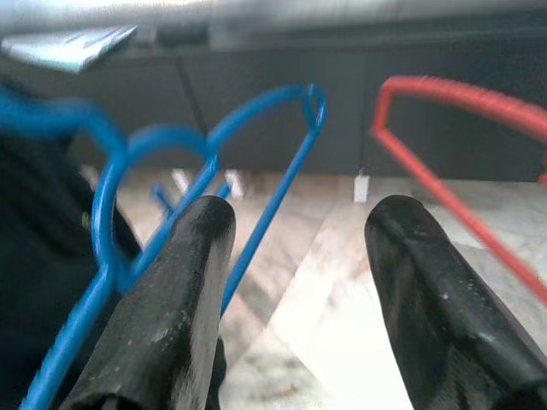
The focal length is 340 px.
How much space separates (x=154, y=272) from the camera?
6.6cm

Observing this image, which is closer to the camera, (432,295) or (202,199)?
(432,295)

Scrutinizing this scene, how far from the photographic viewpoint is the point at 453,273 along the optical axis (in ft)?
0.211

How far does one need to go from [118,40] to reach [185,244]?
748 millimetres

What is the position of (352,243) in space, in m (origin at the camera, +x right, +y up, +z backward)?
(0.199, -0.098, -0.898)

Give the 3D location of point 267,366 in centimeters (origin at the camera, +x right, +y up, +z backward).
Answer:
(-2.1, -35.1, -74.6)

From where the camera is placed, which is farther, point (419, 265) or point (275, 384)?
point (275, 384)

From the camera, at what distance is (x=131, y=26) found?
26.66 inches

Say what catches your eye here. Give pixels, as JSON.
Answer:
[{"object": "blue hangers", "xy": [257, 179]}, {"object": "red hanger", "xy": [420, 172]}]

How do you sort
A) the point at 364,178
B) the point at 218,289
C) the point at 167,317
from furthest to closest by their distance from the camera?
the point at 364,178 → the point at 218,289 → the point at 167,317

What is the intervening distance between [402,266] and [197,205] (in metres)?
0.056

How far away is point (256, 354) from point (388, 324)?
745mm

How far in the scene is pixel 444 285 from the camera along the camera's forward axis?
2.47 inches

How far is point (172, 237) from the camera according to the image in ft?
0.261

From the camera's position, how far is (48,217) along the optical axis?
0.885 ft

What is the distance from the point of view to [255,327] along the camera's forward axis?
805 mm

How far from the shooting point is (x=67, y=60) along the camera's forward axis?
25.26 inches

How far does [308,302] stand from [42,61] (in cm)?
76.6
